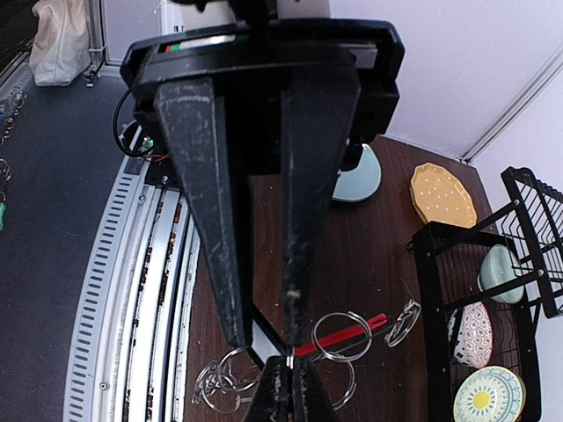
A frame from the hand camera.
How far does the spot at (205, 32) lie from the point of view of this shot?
Approximately 8.4 cm.
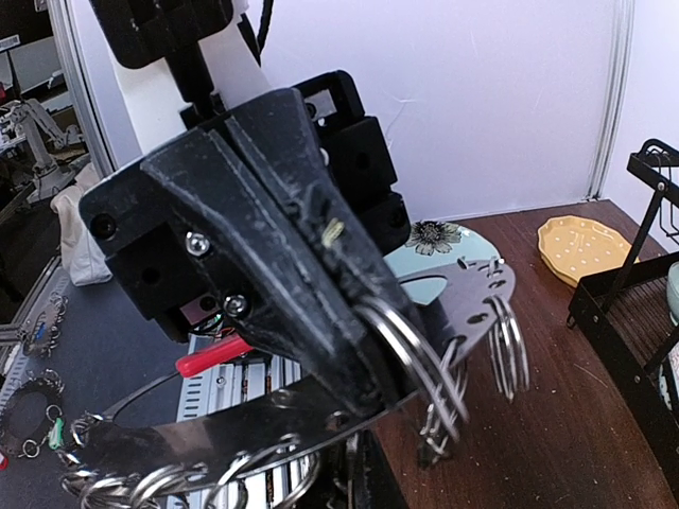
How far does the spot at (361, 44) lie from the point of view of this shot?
Approximately 51.0 cm.
